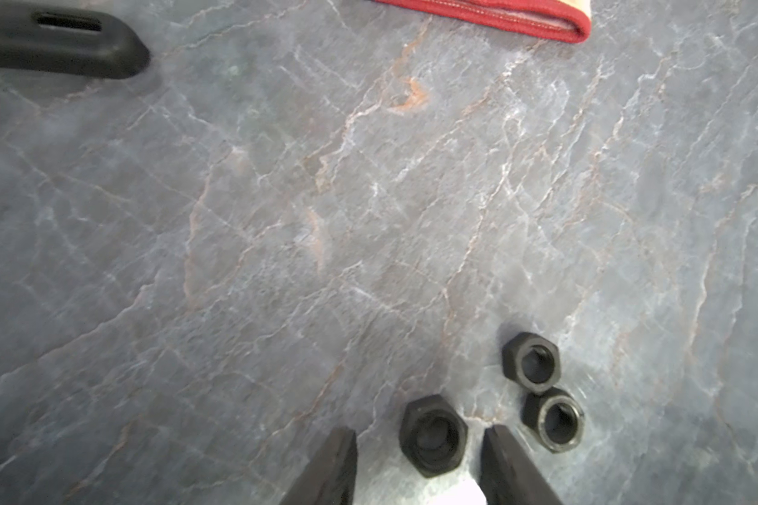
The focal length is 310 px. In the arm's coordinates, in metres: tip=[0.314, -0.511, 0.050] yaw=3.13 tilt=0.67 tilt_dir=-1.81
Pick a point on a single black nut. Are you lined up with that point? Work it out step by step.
Single black nut: pixel (433, 436)
Spot straight below the gripper: (404, 419)
Error right in the picture: about 0.013 m
Error up in the picture: about -0.008 m
Picture right, in the arm's axes = (cos(yaw), sin(yaw)) = (cos(3.13), sin(3.13)) = (-1.000, 0.012)
Picture up, in the arm's axes = (-sin(yaw), cos(yaw)) = (-0.012, -1.000)
Move = error right * picture right + error up * picture up = 0.013 * (-1.000, 0.012) + (-0.008) * (-0.012, -1.000) = (-0.013, 0.008) m
Goal = tip + move = (0.314, -0.511) + (-0.013, 0.008) = (0.301, -0.503) m
Distance to move = sqrt((-0.013)^2 + 0.008^2) = 0.015 m
Lined up (within 0.02 m)? 0.015 < 0.02, so yes
